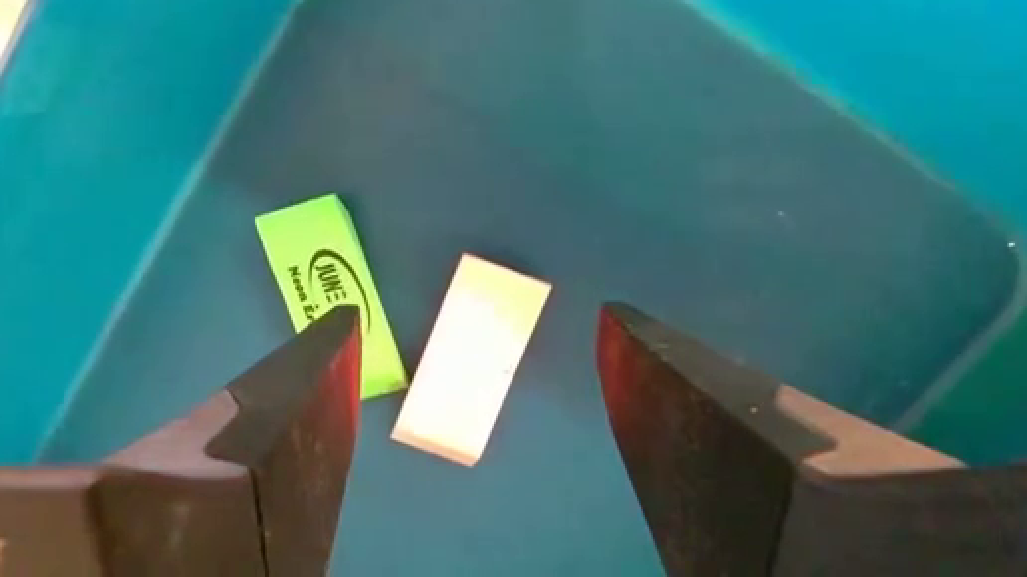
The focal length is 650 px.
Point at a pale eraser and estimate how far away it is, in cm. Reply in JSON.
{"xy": [472, 361], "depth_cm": 14.7}
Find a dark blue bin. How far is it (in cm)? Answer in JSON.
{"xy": [733, 160], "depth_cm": 14.0}
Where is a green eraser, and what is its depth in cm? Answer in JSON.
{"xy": [319, 283], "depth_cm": 14.4}
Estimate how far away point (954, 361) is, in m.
0.144
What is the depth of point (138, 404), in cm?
16.3
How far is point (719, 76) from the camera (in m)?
0.136
